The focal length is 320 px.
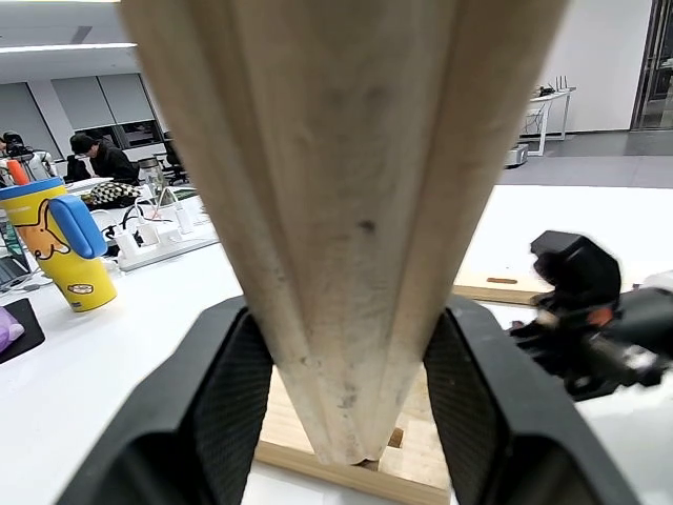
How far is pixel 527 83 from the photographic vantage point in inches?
1.54

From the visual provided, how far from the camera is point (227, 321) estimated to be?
0.234ft

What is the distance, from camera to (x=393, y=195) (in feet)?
0.156

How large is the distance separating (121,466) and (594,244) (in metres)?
0.209

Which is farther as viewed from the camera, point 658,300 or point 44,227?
point 44,227

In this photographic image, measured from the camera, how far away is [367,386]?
88 mm

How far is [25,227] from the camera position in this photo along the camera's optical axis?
17.92 inches

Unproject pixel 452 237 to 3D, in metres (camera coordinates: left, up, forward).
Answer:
(-0.019, 0.007, 0.055)

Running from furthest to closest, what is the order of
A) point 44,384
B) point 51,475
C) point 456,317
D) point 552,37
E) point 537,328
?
point 44,384
point 51,475
point 537,328
point 456,317
point 552,37

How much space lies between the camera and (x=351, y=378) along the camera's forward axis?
0.274ft

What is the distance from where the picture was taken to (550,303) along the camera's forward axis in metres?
0.192

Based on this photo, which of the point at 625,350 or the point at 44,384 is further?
the point at 44,384

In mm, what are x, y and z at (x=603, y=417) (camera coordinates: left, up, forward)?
(-189, -103, 231)

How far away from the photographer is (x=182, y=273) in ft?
1.977

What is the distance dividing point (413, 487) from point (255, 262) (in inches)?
7.31

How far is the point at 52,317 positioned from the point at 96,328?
0.138 meters

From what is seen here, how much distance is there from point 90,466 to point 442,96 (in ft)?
0.229

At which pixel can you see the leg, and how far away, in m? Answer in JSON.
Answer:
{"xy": [337, 209], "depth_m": 0.049}
